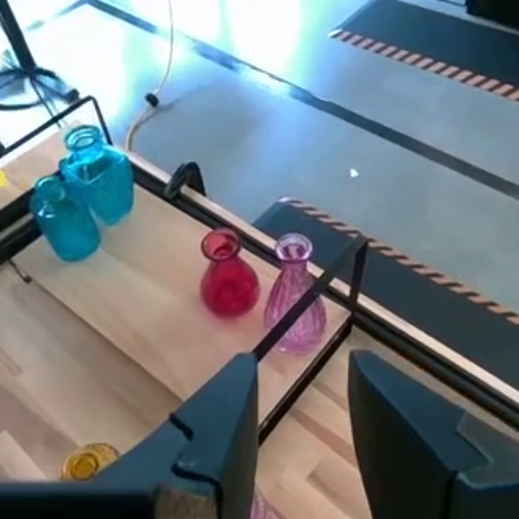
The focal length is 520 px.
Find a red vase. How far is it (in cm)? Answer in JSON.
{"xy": [230, 285], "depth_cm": 56.6}
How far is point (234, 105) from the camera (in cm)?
235.8
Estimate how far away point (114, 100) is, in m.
2.445
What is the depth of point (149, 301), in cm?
62.0
